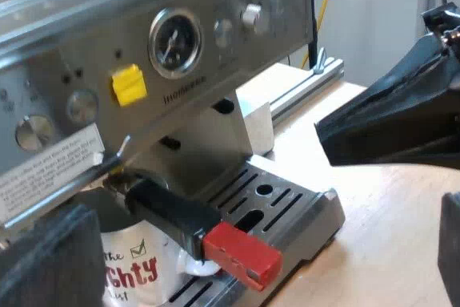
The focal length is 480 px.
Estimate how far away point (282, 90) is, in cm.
84.2
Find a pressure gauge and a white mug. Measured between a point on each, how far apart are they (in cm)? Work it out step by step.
Pressure gauge: pixel (175, 34), depth ~ 31.3 cm
White mug: pixel (147, 264), depth ~ 39.0 cm
Offset across the image ~ 17.3 cm
Depth offset = 39.0 - 31.3 = 7.7 cm
Distance = sqrt(offset across the image**2 + depth offset**2) = sqrt(17.3**2 + 7.7**2) = 18.9 cm
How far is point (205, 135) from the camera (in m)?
0.511
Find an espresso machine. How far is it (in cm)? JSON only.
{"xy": [126, 52], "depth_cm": 28.5}
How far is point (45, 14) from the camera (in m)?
0.254
